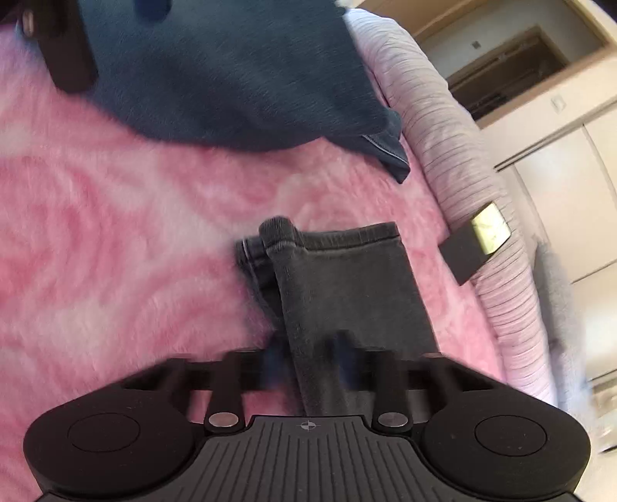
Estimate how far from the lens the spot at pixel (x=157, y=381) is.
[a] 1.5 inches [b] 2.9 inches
b
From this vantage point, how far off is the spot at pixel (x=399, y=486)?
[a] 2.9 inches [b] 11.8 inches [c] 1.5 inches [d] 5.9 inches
c
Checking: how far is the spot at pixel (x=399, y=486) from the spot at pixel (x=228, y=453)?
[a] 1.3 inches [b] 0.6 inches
a
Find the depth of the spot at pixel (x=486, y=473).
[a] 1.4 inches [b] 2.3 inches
a
